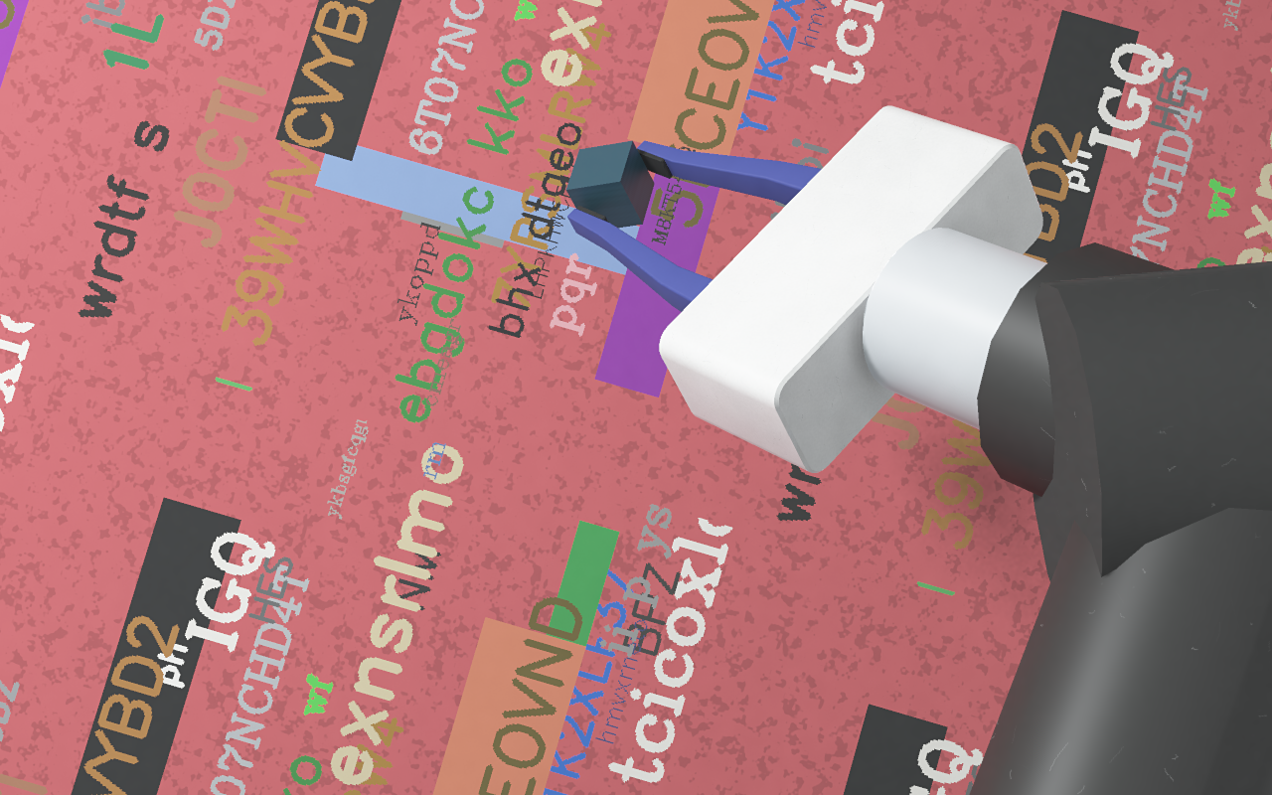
Where along the depth axis is the surface at (x=1036, y=498), counting from the camera? Give it in metres.
0.688 metres.
Where along the depth axis is the surface at (x=1228, y=625), counting from the camera? Give it in metres.
0.586 metres.
Where along the depth axis is the cube at (x=612, y=183), counting from the camera? Give it in metres.
0.826 metres.
